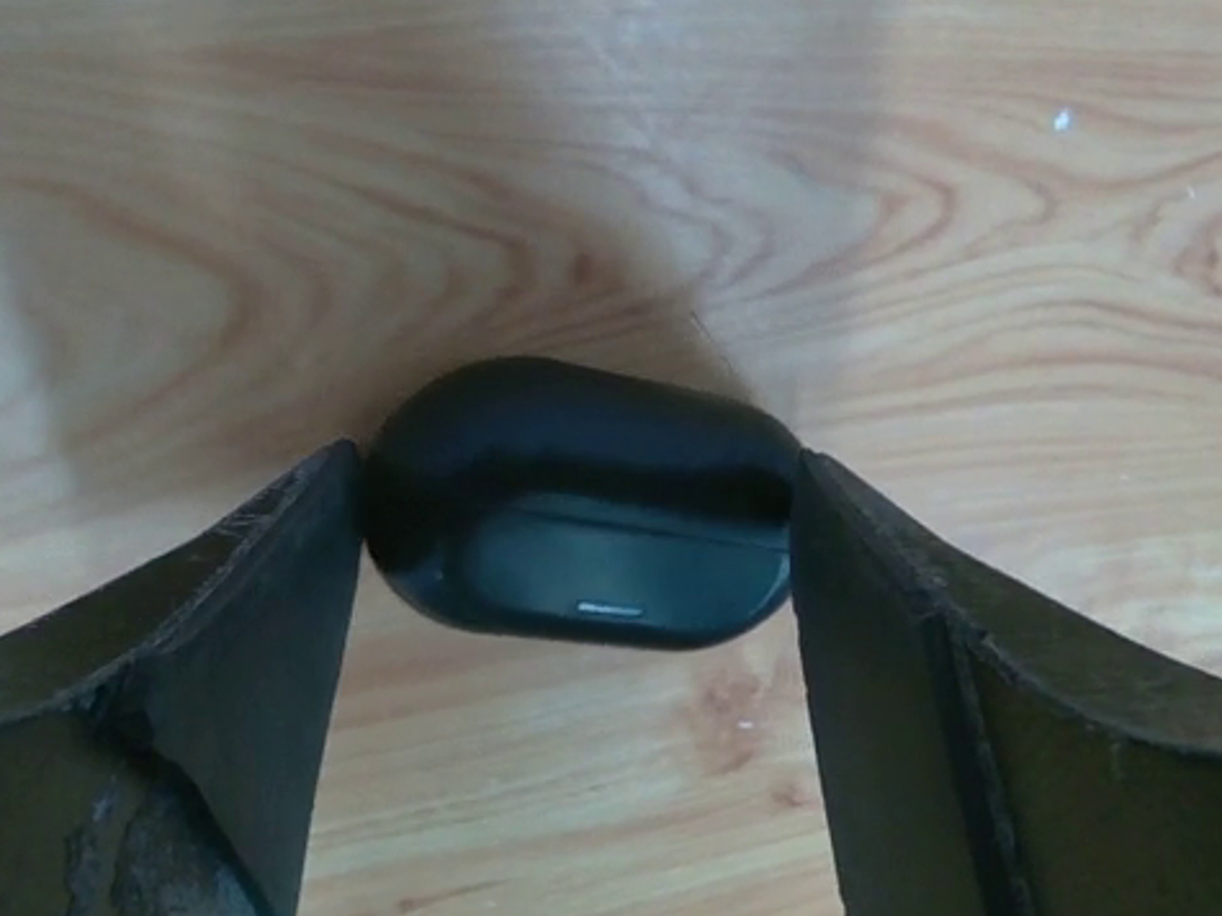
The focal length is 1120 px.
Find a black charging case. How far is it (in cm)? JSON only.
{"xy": [574, 492], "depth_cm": 14.2}
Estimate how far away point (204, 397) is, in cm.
14.3
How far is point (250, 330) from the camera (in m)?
0.141
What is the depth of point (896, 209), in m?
0.162
